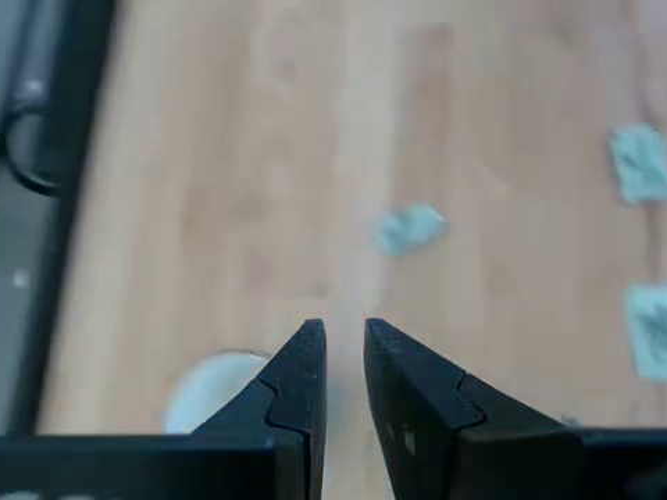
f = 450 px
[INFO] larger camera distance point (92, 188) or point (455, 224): point (92, 188)
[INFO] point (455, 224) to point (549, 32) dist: 18 cm
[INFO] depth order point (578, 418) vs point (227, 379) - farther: point (578, 418)
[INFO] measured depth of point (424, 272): 36 cm
